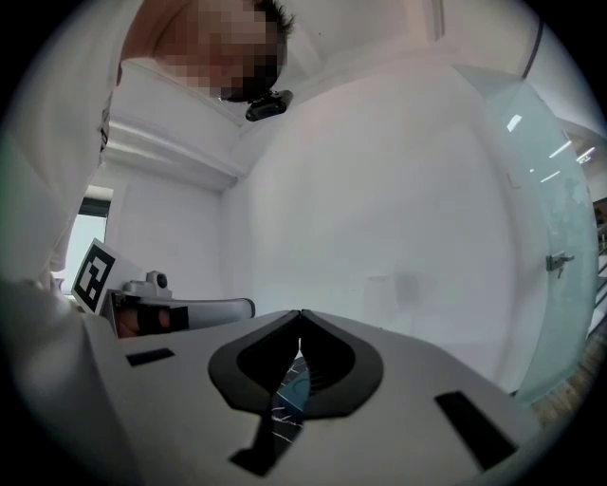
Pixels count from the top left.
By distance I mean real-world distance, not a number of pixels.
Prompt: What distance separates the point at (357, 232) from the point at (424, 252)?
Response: 34.8 cm

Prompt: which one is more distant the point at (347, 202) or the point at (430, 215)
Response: the point at (347, 202)

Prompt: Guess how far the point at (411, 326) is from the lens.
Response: 54.5 cm

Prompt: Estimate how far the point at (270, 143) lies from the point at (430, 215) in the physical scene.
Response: 130.2 cm

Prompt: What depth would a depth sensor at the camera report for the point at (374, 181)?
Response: 68.8 cm

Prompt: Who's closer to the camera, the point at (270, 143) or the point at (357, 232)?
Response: the point at (357, 232)

